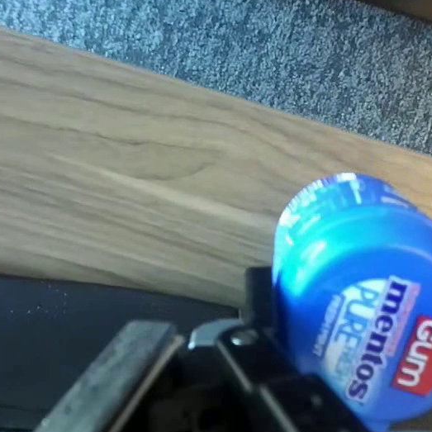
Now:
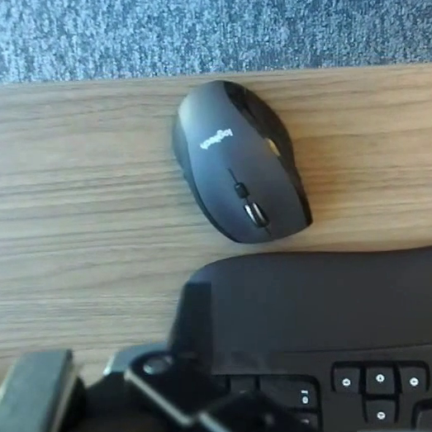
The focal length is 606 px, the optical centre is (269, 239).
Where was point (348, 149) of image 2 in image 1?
out of view
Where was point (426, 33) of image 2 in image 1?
[298, 89]
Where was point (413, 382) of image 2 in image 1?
out of view
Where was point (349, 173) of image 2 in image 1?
out of view
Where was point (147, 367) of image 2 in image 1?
on the gripper
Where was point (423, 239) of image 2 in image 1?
out of view
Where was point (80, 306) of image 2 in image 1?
out of view
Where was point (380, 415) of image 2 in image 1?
out of view
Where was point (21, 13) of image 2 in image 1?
out of view
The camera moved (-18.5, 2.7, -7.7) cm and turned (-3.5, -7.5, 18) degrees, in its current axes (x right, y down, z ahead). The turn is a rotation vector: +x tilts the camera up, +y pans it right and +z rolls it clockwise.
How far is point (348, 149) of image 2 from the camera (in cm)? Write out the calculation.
In image 1: out of view, so can't triangulate
Depth ≈ 38.0 cm
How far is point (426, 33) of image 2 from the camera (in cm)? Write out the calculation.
In image 1: (298, 89)
Lens distortion: small
Corrected for the turn = (298, 89) rotated by (3.5, 7.5, -18) degrees = (323, 34)
Parallax in x = 323 − 426 = -103 px
Pixels from centre = 323 − 269 = 54 px
Depth = (focal length × move right − pixels from centre × move ahead) / parallax = (606 × (-18.5) − 54 × (-7.7)) / (-103) = (-11211 − (-415.8)) / (-103) = -10795.2 / (-103) = 104.8 cm
